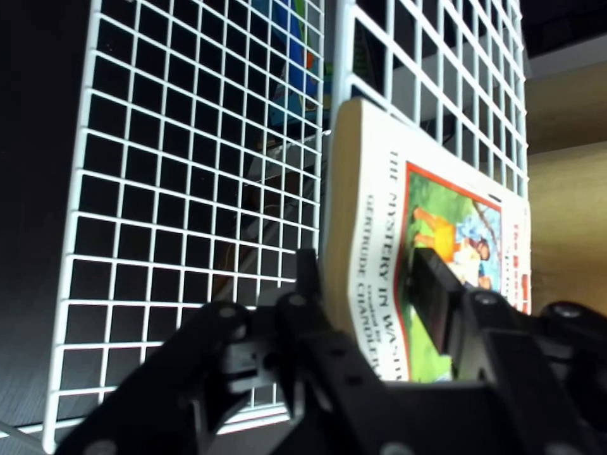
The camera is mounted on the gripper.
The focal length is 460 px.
For the white book at pixel (x=432, y=215) versus the spot at pixel (x=511, y=351), closer to the camera is the spot at pixel (x=511, y=351).
The z-distance from the camera to the spot at pixel (x=370, y=320) is 0.151 m.
Seen from the camera, the spot at pixel (x=174, y=202) lies at a depth of 0.562 m.
The camera depth at the spot at pixel (x=354, y=313) is 0.145 m.
The camera depth at the spot at pixel (x=548, y=263) is 0.500 m.
